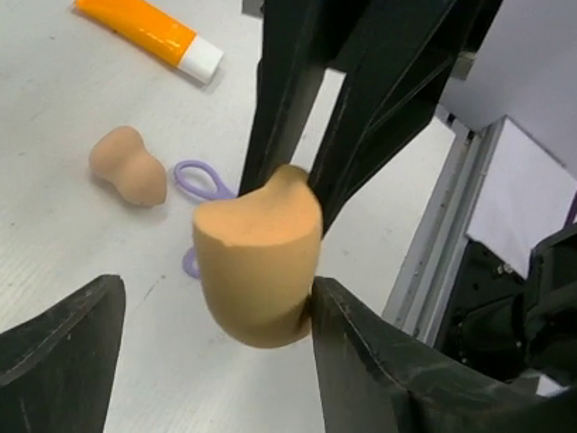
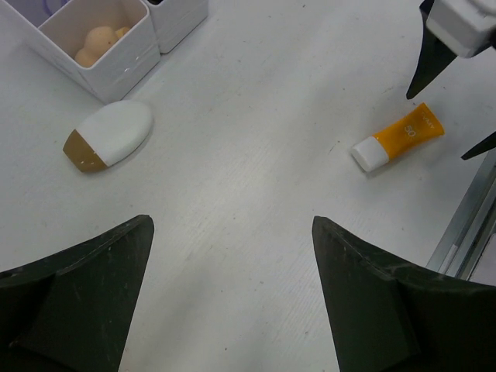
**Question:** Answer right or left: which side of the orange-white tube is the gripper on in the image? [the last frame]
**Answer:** left

